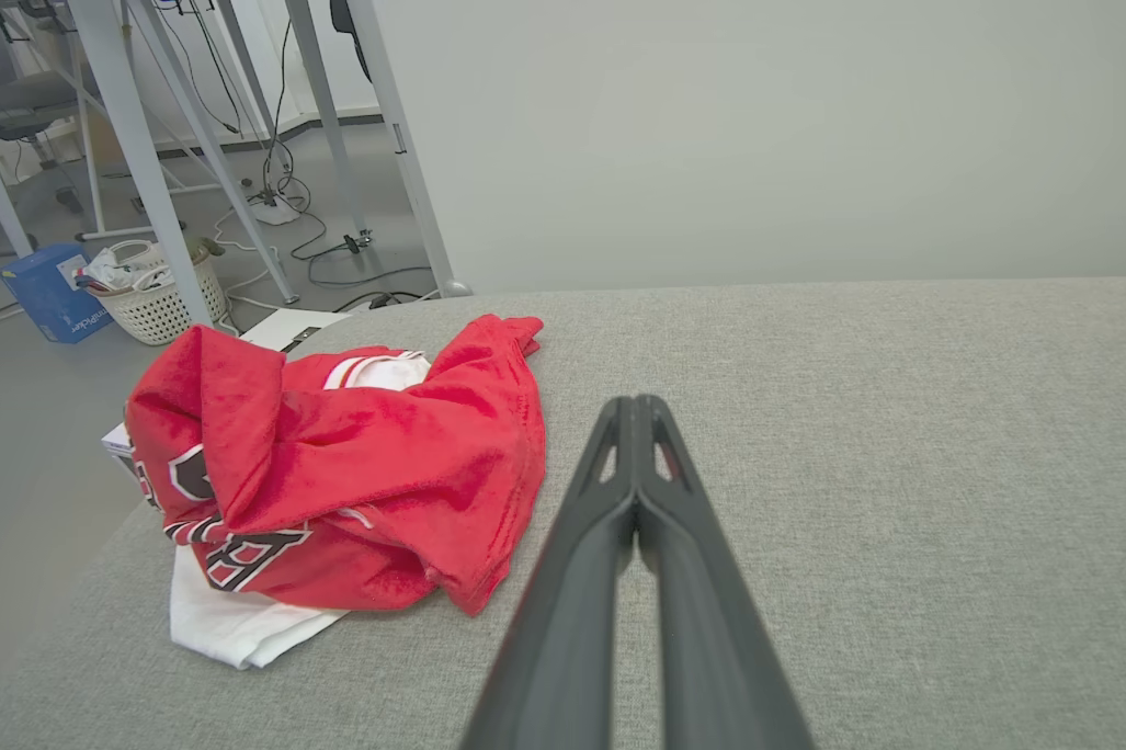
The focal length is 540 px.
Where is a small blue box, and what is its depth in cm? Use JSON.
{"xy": [60, 305], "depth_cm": 119.4}
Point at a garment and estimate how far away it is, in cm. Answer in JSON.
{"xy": [343, 495], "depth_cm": 21.5}
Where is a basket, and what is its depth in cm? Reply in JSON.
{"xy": [148, 310], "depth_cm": 114.1}
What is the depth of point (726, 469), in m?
0.28
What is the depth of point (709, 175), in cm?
61.3
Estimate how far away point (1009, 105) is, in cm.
52.7
